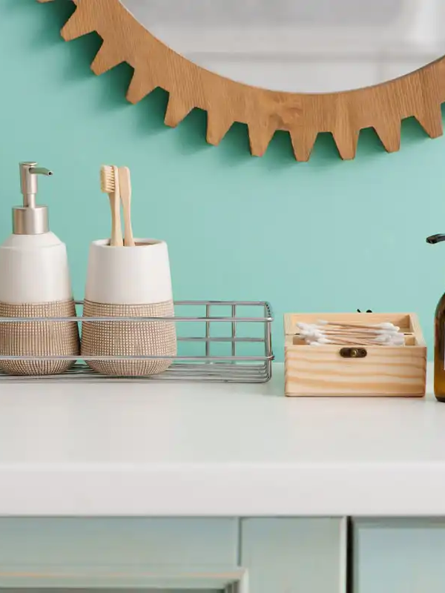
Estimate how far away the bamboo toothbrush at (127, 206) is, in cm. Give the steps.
Edge pixels: (123, 166), (130, 246)
Real span across the view: about 6.9 cm
Span in pixels = sqrt((130 - 123)^2 + (246 - 166)^2) = 80 px
Focal length: about 1800 px
Distance from the camera = focal length * real span / span in pixels = 1800 * 6.9 / 80 = 155.2 cm
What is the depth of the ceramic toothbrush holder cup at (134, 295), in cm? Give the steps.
Edge pixels: (136, 239), (135, 376)
Real span across the view: about 11.6 cm
Span in pixels = sqrt((136 - 135)^2 + (376 - 239)^2) = 137 px
Distance from the camera = focal length * real span / span in pixels = 1800 * 11.6 / 137 = 152.4 cm
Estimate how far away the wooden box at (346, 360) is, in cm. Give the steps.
Edge pixels: (284, 355), (427, 355)
Real span across the view: about 11.6 cm
Span in pixels = 427 - 284 = 143 px
Distance from the camera = focal length * real span / span in pixels = 1800 * 11.6 / 143 = 146.0 cm
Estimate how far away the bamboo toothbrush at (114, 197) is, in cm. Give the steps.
Edge pixels: (108, 165), (114, 246)
Real span across the view: about 7.0 cm
Span in pixels = sqrt((114 - 108)^2 + (246 - 165)^2) = 81 px
Distance from the camera = focal length * real span / span in pixels = 1800 * 7.0 / 81 = 155.6 cm
